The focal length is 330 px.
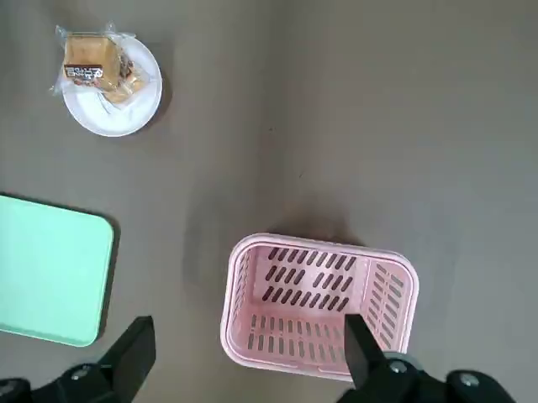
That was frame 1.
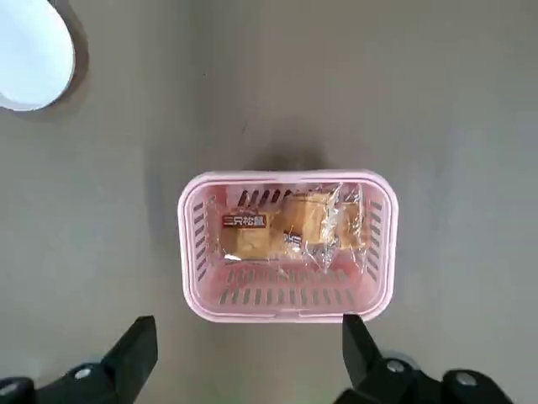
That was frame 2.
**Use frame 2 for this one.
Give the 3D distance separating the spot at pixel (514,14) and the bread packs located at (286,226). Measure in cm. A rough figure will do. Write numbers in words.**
forty-seven centimetres

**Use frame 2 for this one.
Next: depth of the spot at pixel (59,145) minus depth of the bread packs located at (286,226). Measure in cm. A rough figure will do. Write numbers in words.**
eight centimetres

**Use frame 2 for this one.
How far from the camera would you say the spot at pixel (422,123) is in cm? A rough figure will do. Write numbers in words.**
fifty-two centimetres

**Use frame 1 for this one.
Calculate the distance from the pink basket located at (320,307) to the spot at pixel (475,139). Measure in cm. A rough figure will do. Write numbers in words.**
forty-two centimetres

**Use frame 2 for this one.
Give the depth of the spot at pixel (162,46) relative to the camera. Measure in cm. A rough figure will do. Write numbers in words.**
fifty-two centimetres

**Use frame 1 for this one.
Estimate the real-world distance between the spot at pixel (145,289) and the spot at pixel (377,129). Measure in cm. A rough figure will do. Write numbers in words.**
fifty-four centimetres

